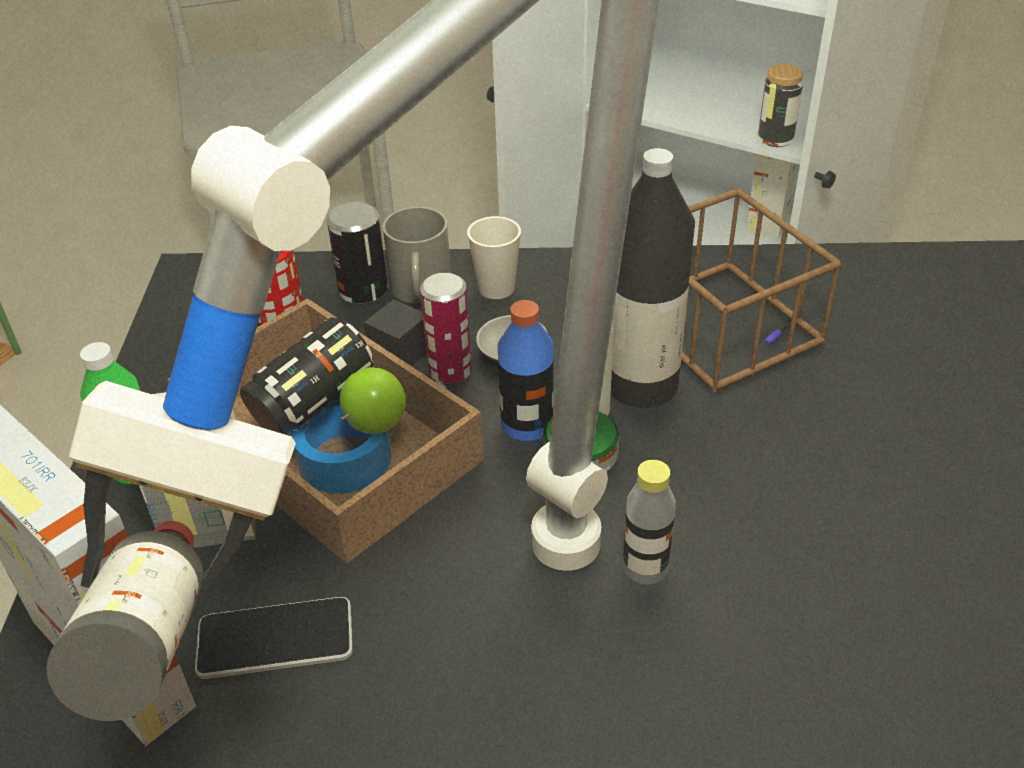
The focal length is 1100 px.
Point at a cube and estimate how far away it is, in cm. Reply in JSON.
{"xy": [398, 331], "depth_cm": 131.9}
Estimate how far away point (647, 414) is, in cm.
128.2
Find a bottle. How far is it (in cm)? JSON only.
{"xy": [649, 524], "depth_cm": 103.8}
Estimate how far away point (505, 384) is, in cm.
121.0
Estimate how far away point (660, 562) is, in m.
1.080
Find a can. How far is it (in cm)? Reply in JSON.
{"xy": [446, 327], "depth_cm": 126.5}
